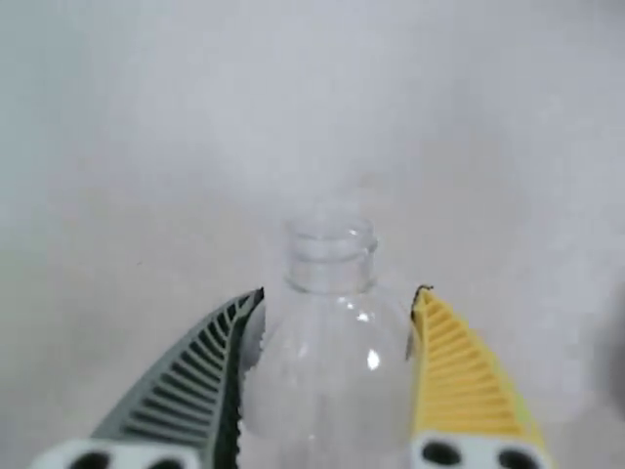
> Which one is more in the foreground, pixel (94, 391) or the bottle at (331, 375)?
the bottle at (331, 375)
> Distance from camera to pixel (126, 198): does it exceed 33 centimetres? Yes or no?
no
> Give me the range from the camera to pixel (228, 443). Measure in cm. No need to be exact.
~10 centimetres
> How far into the scene is pixel (68, 107), counting from the camera in cm? No need to be exact.
~21 centimetres
